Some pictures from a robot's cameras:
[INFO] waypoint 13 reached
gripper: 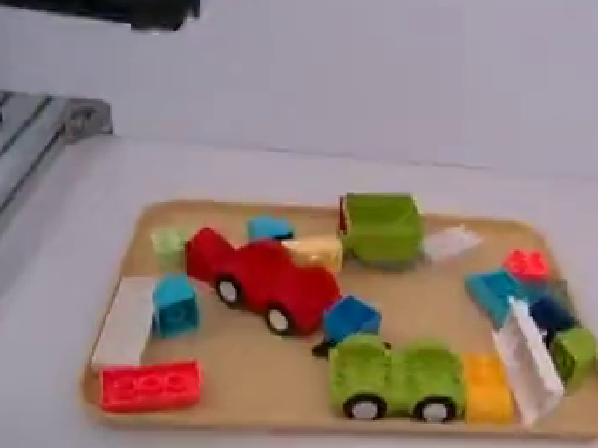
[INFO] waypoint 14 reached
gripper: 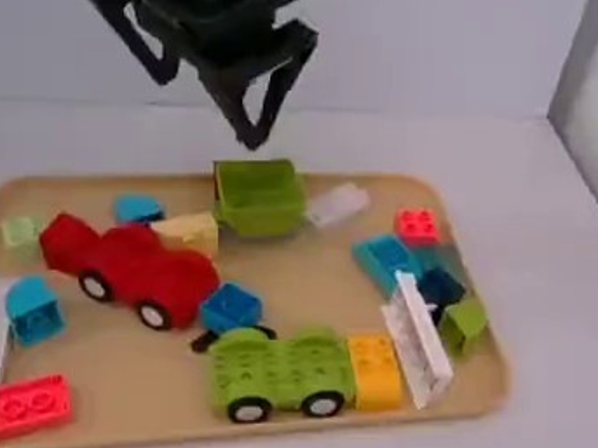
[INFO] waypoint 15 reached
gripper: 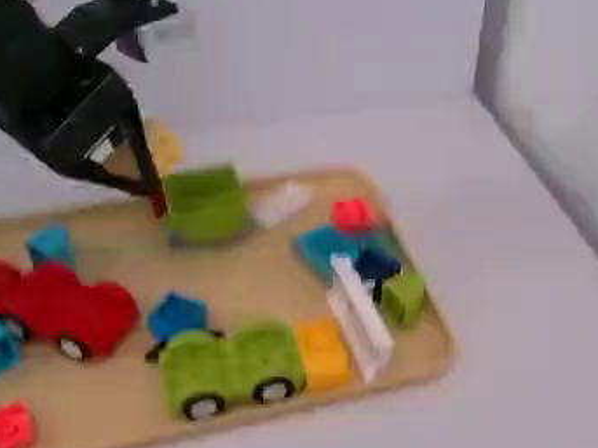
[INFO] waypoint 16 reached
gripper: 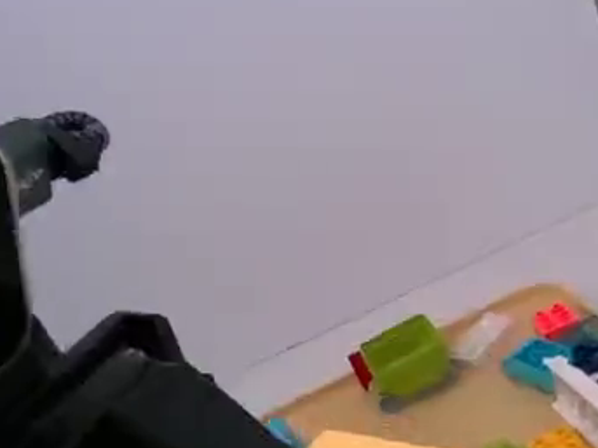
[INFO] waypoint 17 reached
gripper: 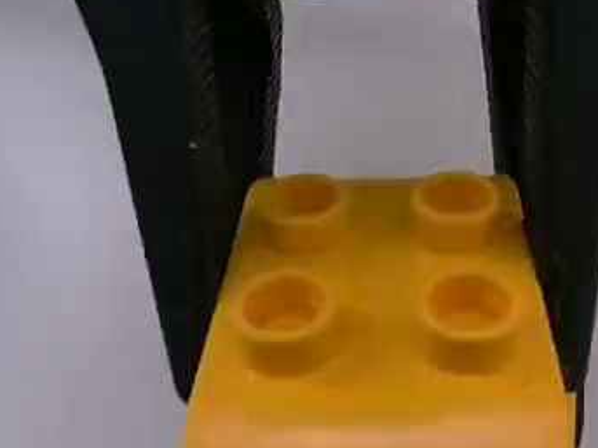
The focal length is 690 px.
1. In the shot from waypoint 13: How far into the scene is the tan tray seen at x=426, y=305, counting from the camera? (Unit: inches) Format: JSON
{"result_in": 22.2}
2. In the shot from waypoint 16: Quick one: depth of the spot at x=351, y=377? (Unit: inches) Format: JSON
{"result_in": 24.7}
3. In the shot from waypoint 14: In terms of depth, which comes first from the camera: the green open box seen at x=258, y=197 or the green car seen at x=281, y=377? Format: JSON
{"result": "green car"}
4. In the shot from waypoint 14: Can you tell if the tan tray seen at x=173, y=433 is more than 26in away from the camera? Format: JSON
{"result": false}
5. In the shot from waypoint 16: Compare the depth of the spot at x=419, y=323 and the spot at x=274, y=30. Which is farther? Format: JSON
{"result": "spot at x=274, y=30"}
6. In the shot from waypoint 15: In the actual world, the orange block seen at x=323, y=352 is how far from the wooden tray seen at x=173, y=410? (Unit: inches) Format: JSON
{"result_in": 4.3}
